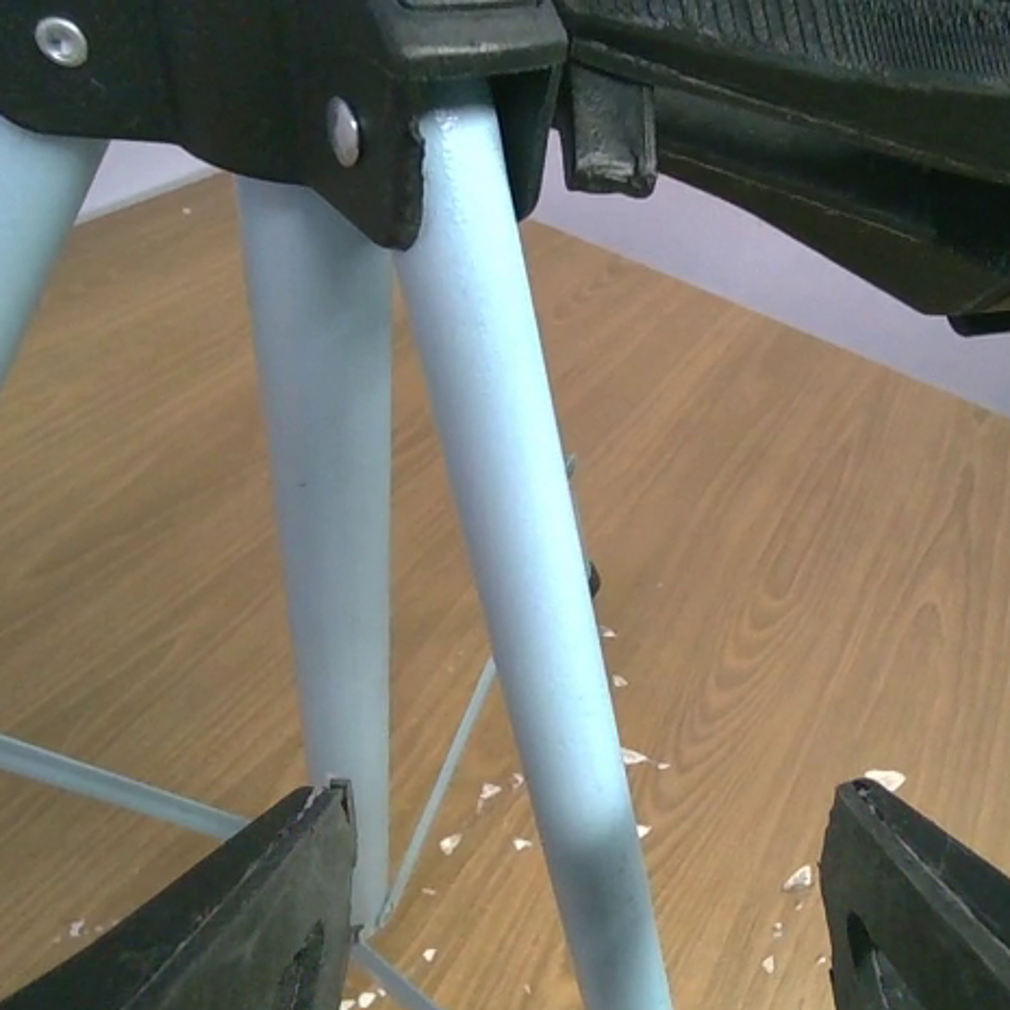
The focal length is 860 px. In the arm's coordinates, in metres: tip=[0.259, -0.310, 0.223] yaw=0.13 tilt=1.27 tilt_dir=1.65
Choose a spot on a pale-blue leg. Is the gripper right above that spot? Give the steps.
Pale-blue leg: pixel (541, 720)
Going straight down, the gripper lands at: (568, 886)
Offset right in the image ≈ -0.007 m
Offset up in the image ≈ 0.012 m
Image right, in the arm's axes = (cos(yaw), sin(yaw)) = (cos(0.13), sin(0.13)) = (0.992, 0.130)
Image up, in the arm's axes = (-sin(yaw), cos(yaw)) = (-0.130, 0.992)
Move = offset right · image right + offset up · image up = -0.007 · (0.992, 0.130) + 0.012 · (-0.130, 0.992) = (-0.009, 0.011) m
New position = tip + move = (0.259, -0.310) + (-0.009, 0.011) = (0.250, -0.299) m
Distance to move = √((-0.009)² + 0.011²) = 0.014 m
Lined up (within 0.02 m)? 0.014 < 0.02, so yes
